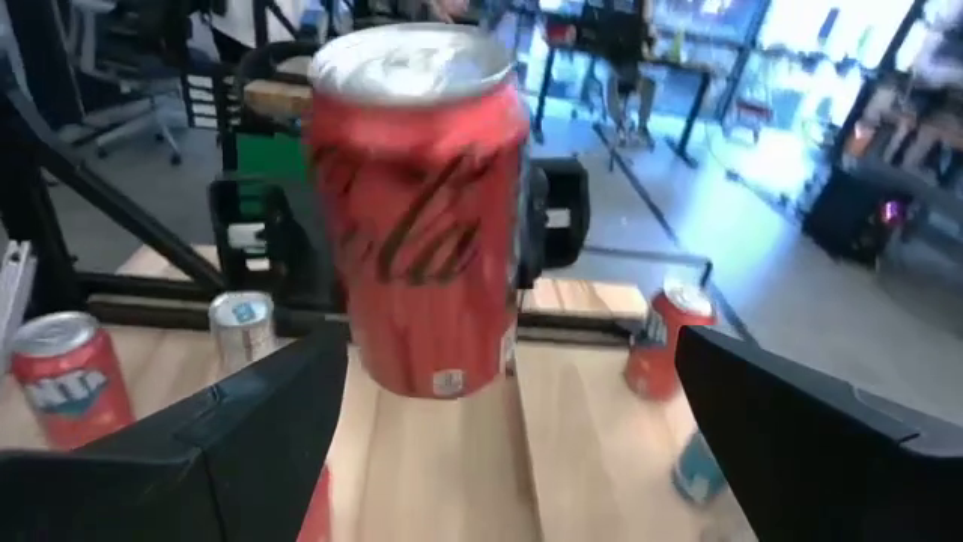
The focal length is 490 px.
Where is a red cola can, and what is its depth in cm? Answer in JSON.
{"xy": [419, 115], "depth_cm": 11.8}
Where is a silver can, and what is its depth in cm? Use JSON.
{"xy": [243, 309], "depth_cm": 42.9}
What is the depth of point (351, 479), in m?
0.450
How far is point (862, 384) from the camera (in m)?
1.970
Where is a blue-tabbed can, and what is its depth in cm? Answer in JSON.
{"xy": [700, 484], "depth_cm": 41.3}
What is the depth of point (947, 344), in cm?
231.2
